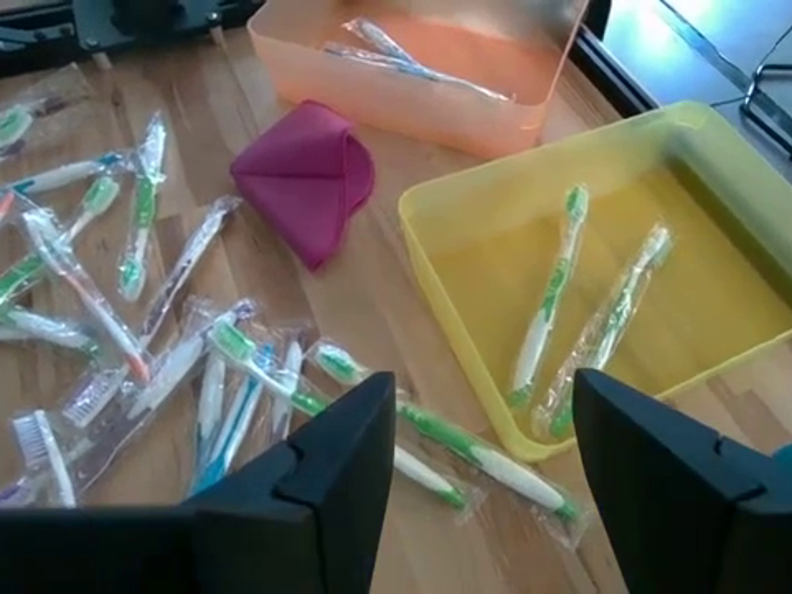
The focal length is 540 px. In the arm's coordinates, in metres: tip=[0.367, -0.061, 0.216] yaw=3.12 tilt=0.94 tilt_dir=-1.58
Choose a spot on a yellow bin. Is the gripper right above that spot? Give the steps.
Yellow bin: pixel (764, 271)
Spot straight below the gripper: (469, 549)
Offset right in the image ≈ 0.220 m
Offset up in the image ≈ 0.186 m
Image right, in the arm's axes = (cos(yaw), sin(yaw)) = (cos(3.12), sin(3.12)) = (-1.000, 0.022)
Image up, in the arm's axes = (-sin(yaw), cos(yaw)) = (-0.022, -1.000)
Move = offset right × image right + offset up × image up = 0.220 × (-1.000, 0.022) + 0.186 × (-0.022, -1.000) = (-0.224, -0.181) m
Goal = tip + move = (0.367, -0.061) + (-0.224, -0.181) = (0.143, -0.242) m
Length of the move = √((-0.224)² + (-0.181)²) = 0.288 m
Lined up (within 0.02 m)? 0.288 ≥ 0.02, so no
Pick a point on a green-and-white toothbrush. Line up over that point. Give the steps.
Green-and-white toothbrush: pixel (152, 150)
Spot straight below the gripper: (469, 549)
Offset right in the image ≈ -0.254 m
Offset up in the image ≈ 0.294 m
Image right, in the arm's axes = (cos(yaw), sin(yaw)) = (cos(3.12), sin(3.12)) = (-1.000, 0.022)
Image up, in the arm's axes = (-sin(yaw), cos(yaw)) = (-0.022, -1.000)
Move = offset right × image right + offset up × image up = -0.254 × (-1.000, 0.022) + 0.294 × (-0.022, -1.000) = (0.248, -0.300) m
Goal = tip + move = (0.367, -0.061) + (0.248, -0.300) = (0.615, -0.361) m
Length of the move = √(0.248² + (-0.300)²) = 0.389 m
Lined up before the move (within 0.02 m)? 0.389 ≥ 0.02, so no
